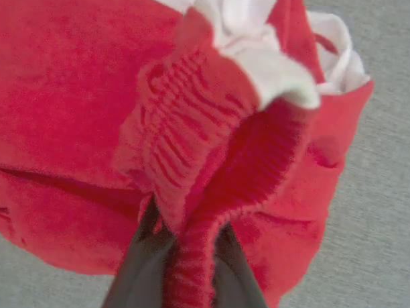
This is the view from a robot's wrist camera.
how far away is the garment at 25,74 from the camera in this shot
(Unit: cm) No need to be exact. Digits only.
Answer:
14
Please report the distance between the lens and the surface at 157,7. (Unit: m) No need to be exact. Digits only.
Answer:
0.14
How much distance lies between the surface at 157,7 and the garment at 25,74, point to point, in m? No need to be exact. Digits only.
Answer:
0.07
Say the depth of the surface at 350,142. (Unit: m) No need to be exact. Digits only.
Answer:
0.15
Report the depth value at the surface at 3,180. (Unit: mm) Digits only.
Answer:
140
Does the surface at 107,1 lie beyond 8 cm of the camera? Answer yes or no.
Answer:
Yes
